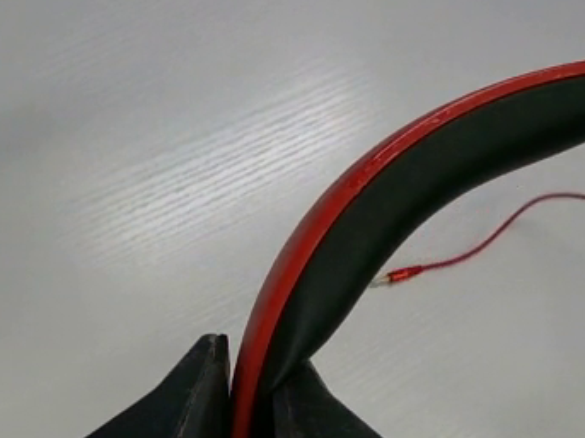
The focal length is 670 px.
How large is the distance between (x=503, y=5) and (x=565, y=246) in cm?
18.0

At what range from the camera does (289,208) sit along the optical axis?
424mm

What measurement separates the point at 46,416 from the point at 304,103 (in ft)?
0.818

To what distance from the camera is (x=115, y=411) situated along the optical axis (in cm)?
37.0

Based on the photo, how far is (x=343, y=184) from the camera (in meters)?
0.119

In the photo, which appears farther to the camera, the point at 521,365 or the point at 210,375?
the point at 521,365

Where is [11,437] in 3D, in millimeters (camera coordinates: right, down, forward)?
(-155, 120, 353)

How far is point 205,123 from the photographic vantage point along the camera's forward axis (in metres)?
0.424

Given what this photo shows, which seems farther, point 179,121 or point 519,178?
point 519,178

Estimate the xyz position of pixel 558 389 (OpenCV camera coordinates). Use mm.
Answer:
(178, 114, 440)

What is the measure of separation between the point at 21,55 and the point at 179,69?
95 mm

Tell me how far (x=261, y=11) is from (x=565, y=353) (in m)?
0.306

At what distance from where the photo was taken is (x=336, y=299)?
11.9 cm

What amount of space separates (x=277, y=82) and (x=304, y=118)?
1.15 inches

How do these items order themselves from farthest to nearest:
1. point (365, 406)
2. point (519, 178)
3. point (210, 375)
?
point (519, 178), point (365, 406), point (210, 375)

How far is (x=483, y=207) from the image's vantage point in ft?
1.502

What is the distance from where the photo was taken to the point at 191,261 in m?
0.401

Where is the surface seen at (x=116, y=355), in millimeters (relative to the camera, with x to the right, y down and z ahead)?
(-101, 79, 377)

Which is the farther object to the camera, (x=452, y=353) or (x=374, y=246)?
(x=452, y=353)

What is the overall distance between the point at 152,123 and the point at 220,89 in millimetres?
50

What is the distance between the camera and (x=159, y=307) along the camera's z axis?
0.390m

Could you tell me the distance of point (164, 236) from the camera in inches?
15.77

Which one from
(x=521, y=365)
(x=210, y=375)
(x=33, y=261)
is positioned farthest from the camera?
(x=521, y=365)
